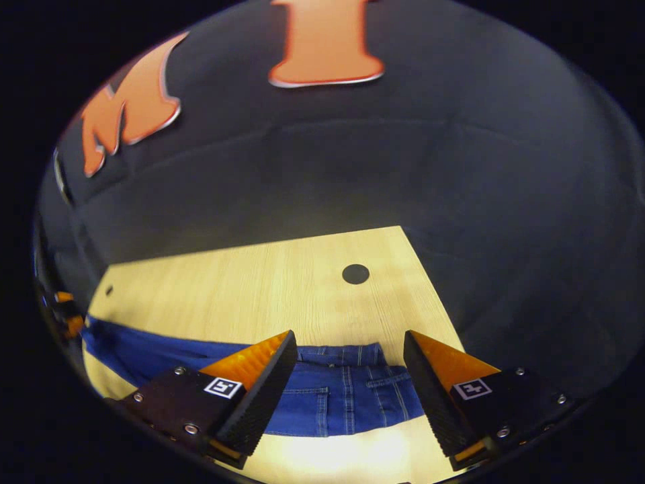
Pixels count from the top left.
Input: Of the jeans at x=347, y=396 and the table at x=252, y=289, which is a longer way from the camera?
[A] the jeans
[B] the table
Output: [B]
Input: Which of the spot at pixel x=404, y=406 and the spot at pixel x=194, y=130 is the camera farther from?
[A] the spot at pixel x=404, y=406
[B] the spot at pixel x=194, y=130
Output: [B]
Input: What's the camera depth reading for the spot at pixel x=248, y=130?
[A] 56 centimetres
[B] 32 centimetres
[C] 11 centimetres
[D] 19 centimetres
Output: [B]
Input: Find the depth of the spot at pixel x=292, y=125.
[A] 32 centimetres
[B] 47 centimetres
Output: [A]
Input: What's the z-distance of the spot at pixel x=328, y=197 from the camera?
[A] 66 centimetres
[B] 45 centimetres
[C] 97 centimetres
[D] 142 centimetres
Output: [B]
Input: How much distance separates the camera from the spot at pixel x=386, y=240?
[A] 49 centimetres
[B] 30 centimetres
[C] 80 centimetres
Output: [A]
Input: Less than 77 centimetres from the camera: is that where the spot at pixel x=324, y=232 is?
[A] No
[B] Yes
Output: [B]
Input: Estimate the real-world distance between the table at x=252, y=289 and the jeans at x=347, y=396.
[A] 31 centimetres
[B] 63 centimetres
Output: [A]
